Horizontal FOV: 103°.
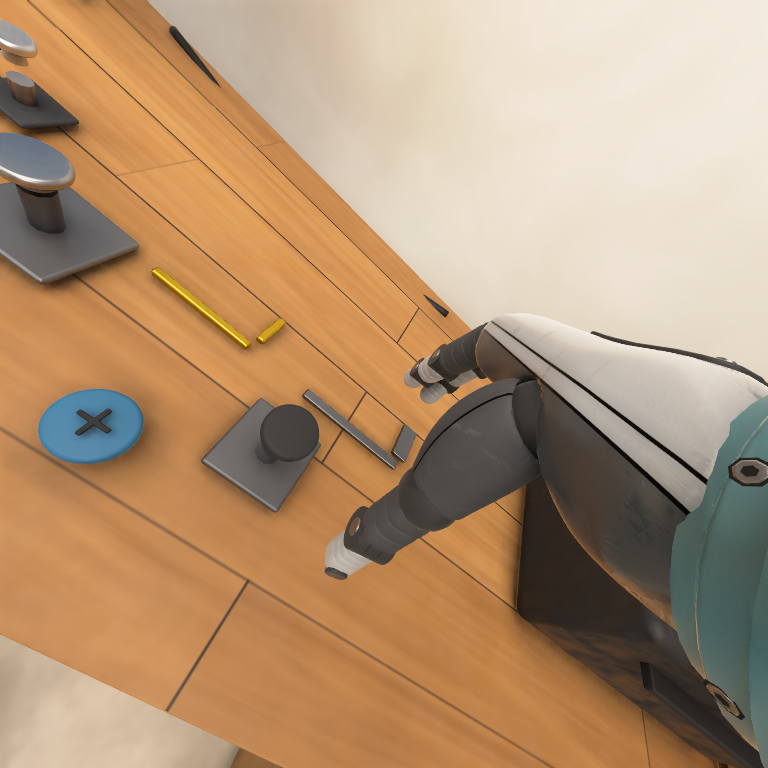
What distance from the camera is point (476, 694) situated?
0.359 metres

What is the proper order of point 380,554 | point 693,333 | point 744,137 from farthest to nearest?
point 693,333 → point 744,137 → point 380,554

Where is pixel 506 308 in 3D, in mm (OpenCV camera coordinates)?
(343, -211, 854)

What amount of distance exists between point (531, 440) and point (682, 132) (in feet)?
2.635

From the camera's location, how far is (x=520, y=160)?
0.638 m

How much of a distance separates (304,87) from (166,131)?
42.8 centimetres

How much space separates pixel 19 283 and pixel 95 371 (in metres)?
0.101

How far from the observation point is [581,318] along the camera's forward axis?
2.612ft

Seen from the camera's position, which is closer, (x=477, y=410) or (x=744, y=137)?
(x=477, y=410)

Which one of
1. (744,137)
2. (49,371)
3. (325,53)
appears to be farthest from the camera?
(325,53)

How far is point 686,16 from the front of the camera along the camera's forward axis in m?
0.459

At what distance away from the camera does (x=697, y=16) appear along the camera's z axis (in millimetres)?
455

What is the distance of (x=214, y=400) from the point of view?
0.327 metres

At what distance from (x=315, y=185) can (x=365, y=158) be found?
24.0 cm

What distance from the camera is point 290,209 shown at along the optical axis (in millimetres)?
523

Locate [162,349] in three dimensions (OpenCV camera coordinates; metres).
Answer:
(-0.231, -0.036, 0.318)

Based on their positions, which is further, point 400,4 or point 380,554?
point 400,4

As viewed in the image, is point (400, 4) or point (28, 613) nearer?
point (28, 613)

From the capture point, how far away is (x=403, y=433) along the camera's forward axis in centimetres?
45.0

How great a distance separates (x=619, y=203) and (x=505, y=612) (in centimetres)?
78.2

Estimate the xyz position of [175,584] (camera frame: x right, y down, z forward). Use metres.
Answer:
(-0.172, 0.165, 0.251)

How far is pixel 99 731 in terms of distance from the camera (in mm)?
635

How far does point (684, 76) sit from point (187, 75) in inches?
32.20
